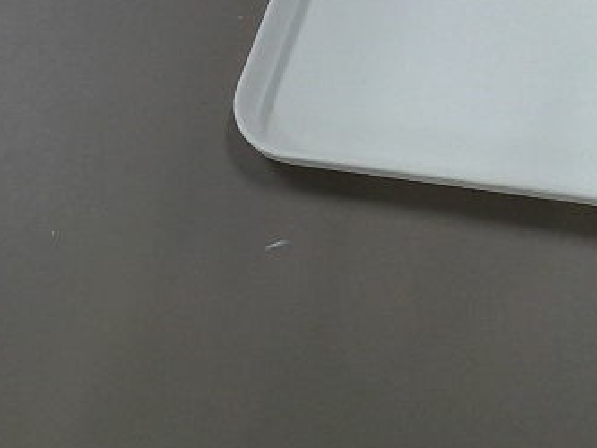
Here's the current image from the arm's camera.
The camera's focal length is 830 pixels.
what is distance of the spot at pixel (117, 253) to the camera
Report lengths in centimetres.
around 37 cm

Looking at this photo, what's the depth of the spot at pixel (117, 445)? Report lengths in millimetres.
around 331 mm

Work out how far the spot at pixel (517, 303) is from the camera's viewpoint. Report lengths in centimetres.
around 33 cm

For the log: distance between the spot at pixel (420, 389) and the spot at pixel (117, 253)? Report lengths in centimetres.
around 15 cm

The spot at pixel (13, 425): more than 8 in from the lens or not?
yes

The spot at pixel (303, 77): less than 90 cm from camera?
yes

